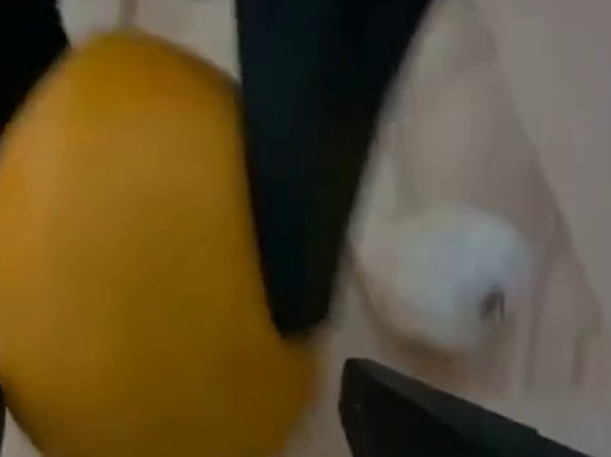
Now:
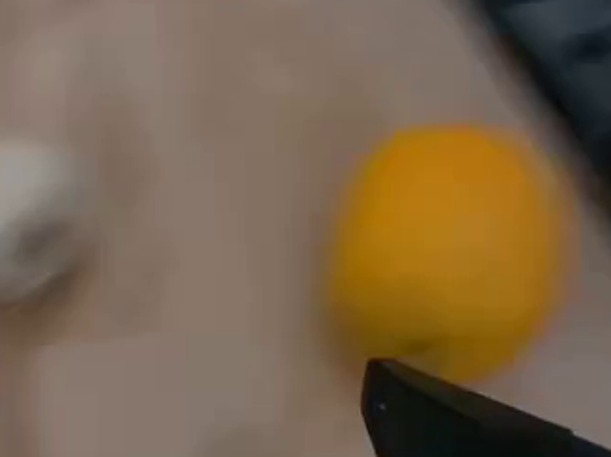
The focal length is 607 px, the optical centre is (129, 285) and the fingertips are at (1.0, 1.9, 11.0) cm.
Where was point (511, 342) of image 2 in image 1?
out of view
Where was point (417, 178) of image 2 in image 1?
out of view
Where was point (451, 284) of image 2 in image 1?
out of view
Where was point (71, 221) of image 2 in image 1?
[506, 289]
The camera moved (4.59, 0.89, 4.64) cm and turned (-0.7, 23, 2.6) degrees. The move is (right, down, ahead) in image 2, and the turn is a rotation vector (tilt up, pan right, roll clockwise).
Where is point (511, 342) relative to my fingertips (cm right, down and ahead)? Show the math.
Match in image 1: out of view, so can't triangulate
Depth: about 14.0 cm
Right of the camera = (x - centre x) * depth / focal length = (511 - 129) * 14.0 / 607 = 8.8 cm
Down from the camera = (y - centre y) * depth / focal length = (342 - 285) * 14.0 / 607 = 1.3 cm
From the fingertips = (right, down, depth) - fingertips = (8.8, 1.3, 14.0) - (1.0, 1.9, 11.0) = (7.8, -0.6, 3.0) cm
If I closed now, would that point be between the fingertips? no
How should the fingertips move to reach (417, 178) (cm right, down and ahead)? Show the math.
Match in image 1: out of view, so can't triangulate
Depth: about 14.7 cm
Right of the camera = (x - centre x) * depth / focal length = (417 - 129) * 14.7 / 607 = 7.0 cm
Down from the camera = (y - centre y) * depth / focal length = (178 - 285) * 14.7 / 607 = -2.6 cm
From the fingertips = (right, down, depth) - fingertips = (7.0, -2.6, 14.7) - (1.0, 1.9, 11.0) = (6.0, -4.5, 3.7) cm
If I closed now, would that point be between the fingertips? no
